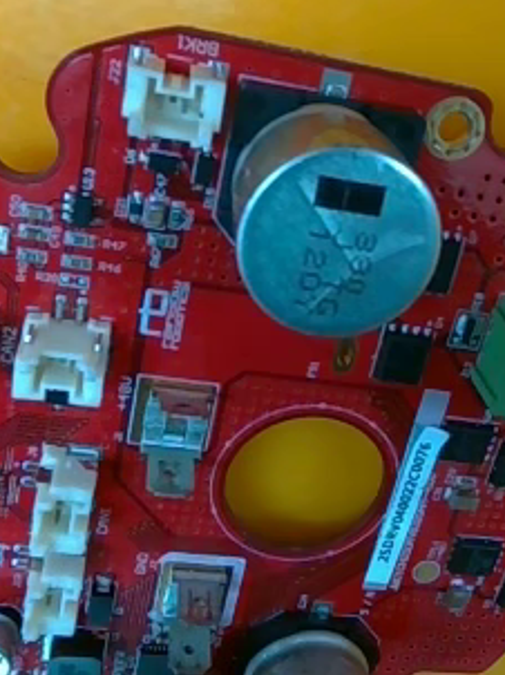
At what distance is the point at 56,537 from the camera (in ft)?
0.313

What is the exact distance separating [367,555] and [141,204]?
5.0cm

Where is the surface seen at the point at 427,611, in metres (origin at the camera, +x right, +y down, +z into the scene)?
(0.022, 0.034, 0.109)

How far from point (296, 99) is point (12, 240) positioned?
0.097 feet

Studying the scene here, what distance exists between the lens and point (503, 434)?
9.7 centimetres

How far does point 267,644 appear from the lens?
109 millimetres

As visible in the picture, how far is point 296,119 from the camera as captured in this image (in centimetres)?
7.6

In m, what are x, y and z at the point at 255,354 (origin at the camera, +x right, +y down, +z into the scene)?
(0.000, 0.002, 0.092)

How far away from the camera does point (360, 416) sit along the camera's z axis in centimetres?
9.6

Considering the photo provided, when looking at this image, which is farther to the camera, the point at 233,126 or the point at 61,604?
the point at 61,604

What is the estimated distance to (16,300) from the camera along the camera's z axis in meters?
0.087

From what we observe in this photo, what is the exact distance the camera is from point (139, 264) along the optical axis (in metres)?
0.086

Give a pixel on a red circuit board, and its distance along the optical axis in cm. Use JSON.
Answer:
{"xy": [208, 372], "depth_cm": 9.2}

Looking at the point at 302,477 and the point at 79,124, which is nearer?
the point at 79,124

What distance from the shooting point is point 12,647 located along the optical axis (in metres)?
0.105

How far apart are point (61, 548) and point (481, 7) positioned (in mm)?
70

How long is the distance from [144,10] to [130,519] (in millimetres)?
55
